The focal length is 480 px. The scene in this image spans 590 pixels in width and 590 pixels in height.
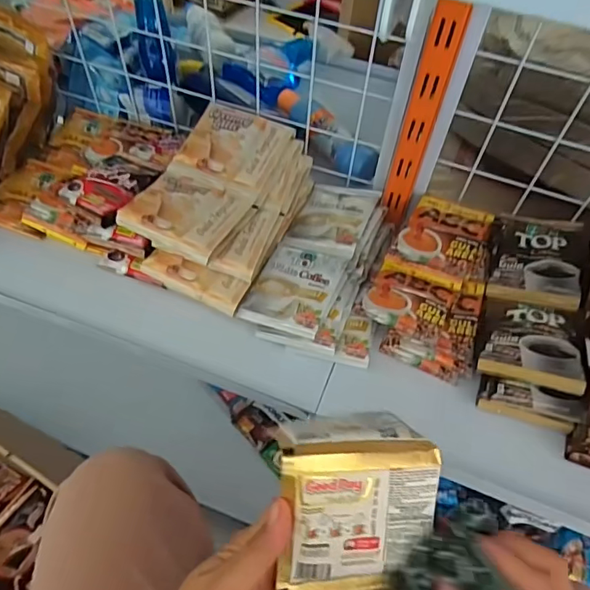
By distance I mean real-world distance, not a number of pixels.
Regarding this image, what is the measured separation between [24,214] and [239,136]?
0.862 ft

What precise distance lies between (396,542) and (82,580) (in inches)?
10.96

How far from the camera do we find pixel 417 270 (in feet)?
1.706

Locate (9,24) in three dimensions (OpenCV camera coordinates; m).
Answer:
(-0.355, -0.336, 0.602)

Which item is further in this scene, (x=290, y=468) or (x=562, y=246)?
(x=562, y=246)

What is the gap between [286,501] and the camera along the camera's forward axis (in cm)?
25.0

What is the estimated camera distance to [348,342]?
1.624 feet

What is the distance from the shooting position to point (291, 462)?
9.71 inches

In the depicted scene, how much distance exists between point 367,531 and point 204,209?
36.1 centimetres

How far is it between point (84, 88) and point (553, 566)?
2.456 ft

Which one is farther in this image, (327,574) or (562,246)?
(562,246)

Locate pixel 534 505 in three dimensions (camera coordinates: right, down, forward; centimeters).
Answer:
(21.9, 19.2, 44.1)

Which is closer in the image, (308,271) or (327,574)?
(327,574)

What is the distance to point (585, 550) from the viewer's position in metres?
0.708

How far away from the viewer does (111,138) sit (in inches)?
24.63

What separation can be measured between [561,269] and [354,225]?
219 mm

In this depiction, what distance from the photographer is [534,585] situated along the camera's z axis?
0.818ft

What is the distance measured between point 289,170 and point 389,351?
0.242 m

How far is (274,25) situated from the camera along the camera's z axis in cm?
74.4

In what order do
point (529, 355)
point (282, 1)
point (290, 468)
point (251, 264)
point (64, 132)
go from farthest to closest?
1. point (282, 1)
2. point (64, 132)
3. point (251, 264)
4. point (529, 355)
5. point (290, 468)

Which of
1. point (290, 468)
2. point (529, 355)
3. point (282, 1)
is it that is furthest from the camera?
point (282, 1)

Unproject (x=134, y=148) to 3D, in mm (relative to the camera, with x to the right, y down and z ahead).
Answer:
(-201, -183, 606)

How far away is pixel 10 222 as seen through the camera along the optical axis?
1.875ft
